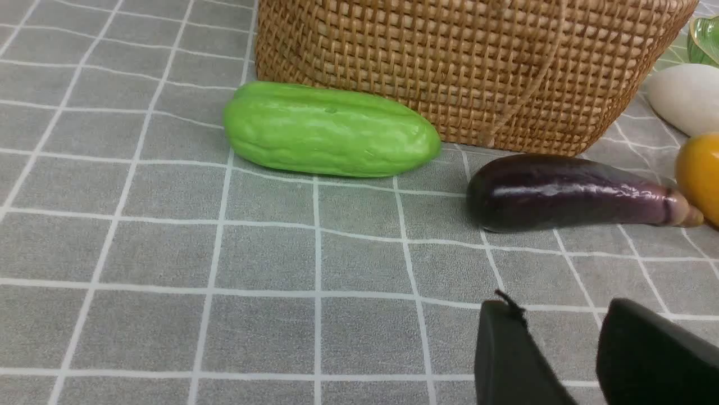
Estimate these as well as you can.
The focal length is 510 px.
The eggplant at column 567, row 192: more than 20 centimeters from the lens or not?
Yep.
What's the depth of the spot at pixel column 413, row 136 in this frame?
Roughly 28.0 centimeters.
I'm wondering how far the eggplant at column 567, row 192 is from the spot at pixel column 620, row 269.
Around 6.5 centimeters.
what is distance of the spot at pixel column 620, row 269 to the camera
About 30.3 centimeters from the camera.
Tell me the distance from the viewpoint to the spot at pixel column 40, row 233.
Somewhere near 23.1 centimeters.
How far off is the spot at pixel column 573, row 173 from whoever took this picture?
Roughly 28.4 centimeters from the viewpoint.
